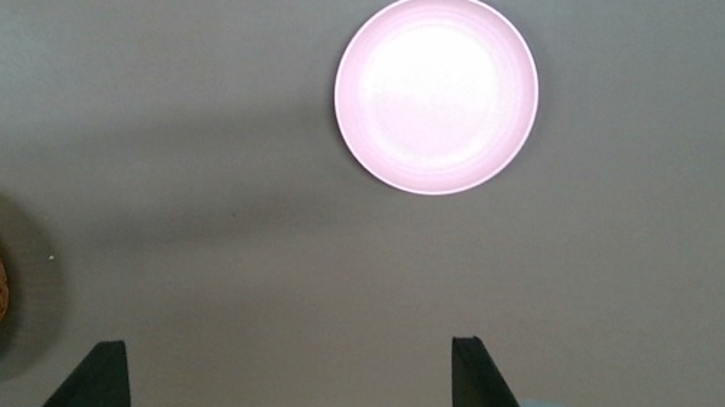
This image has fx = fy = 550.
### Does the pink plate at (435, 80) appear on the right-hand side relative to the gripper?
yes

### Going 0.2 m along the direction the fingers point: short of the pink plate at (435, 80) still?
yes

